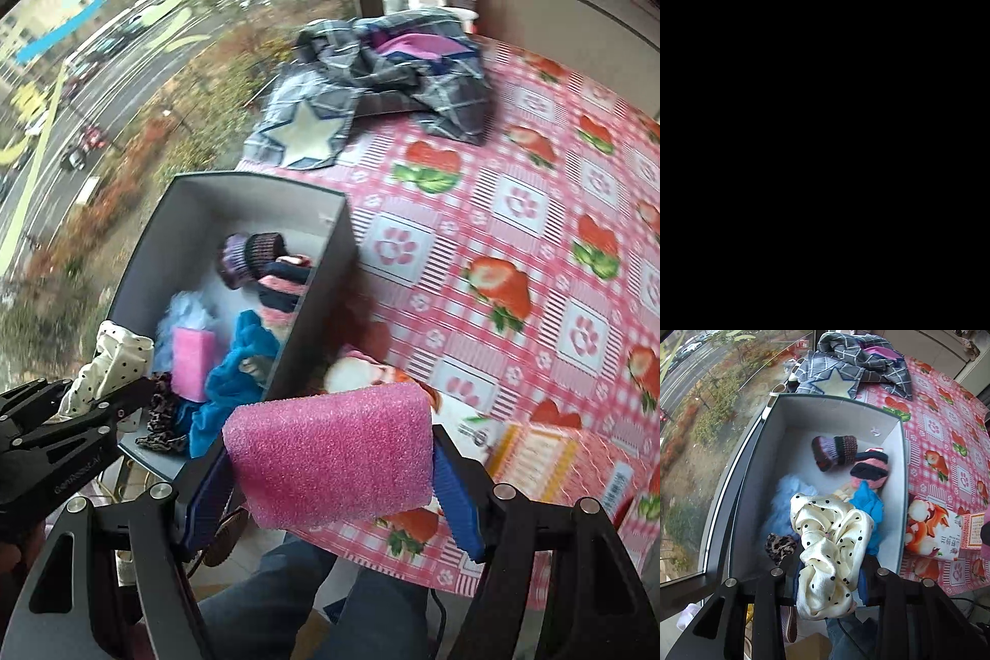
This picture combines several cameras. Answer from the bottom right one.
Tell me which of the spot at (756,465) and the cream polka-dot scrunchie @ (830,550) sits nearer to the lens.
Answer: Closer: the cream polka-dot scrunchie @ (830,550)
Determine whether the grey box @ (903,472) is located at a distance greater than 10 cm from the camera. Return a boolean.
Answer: true
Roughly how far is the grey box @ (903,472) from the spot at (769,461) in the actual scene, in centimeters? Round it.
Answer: ~20 cm
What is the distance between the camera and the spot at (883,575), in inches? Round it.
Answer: 3 in from the camera.
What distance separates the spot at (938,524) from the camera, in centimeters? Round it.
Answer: Estimated at 21 cm.
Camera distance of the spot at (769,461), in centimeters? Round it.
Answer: Roughly 23 cm.
